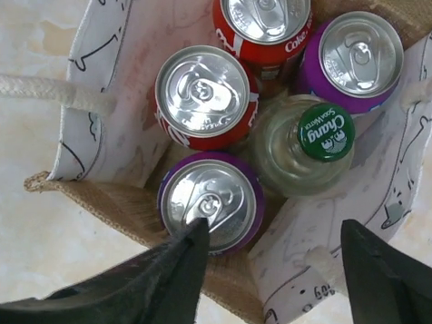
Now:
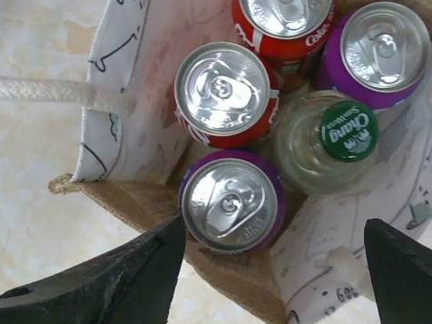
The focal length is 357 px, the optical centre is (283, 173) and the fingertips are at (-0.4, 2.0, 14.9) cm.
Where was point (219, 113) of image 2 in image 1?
[199, 115]
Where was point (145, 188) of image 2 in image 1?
[123, 189]
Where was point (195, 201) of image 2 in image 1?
[175, 201]
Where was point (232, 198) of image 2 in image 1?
[212, 198]
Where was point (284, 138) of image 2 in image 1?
[263, 141]
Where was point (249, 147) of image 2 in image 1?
[228, 149]
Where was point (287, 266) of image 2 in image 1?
[265, 267]
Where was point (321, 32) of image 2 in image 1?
[300, 38]
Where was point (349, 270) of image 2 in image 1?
[326, 269]
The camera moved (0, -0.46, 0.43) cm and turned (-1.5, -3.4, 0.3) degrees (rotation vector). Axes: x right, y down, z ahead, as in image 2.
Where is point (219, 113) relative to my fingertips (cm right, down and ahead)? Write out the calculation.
Same point in image 1: (199, 115)
Lens distortion: small
Without the rotation = (199, 115) rotated by (1.5, 3.4, -0.3) degrees = (220, 107)
Parallax in y = 107 - 113 = -6 px, too small to triangulate
Depth by eye ≈ 20.1 cm
Right of the camera = (x - centre x) × depth / focal length = (219 - 283) × 20.1 / 357 = -3.6 cm
Down from the camera = (y - centre y) × depth / focal length = (113 - 173) × 20.1 / 357 = -3.4 cm
Offset = (right, down, depth) - fingertips = (-3.6, -3.4, 20.1) - (-0.4, 2.0, 14.9) = (-3.2, -5.4, 5.2) cm
Is that point where the fingertips would close? no
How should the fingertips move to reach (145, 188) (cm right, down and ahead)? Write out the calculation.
Same point in image 1: (123, 189)
Lens distortion: small
Without the rotation = (123, 189) rotated by (1.5, 3.4, -0.3) degrees = (148, 180)
Parallax in y = 180 - 188 = -8 px, too small to triangulate
Depth by eye ≈ 21.9 cm
Right of the camera = (x - centre x) × depth / focal length = (145 - 283) × 21.9 / 357 = -8.5 cm
Down from the camera = (y - centre y) × depth / focal length = (188 - 173) × 21.9 / 357 = 0.9 cm
Offset = (right, down, depth) - fingertips = (-8.5, 0.9, 21.9) - (-0.4, 2.0, 14.9) = (-8.1, -1.1, 7.0) cm
Is that point where the fingertips would close? no
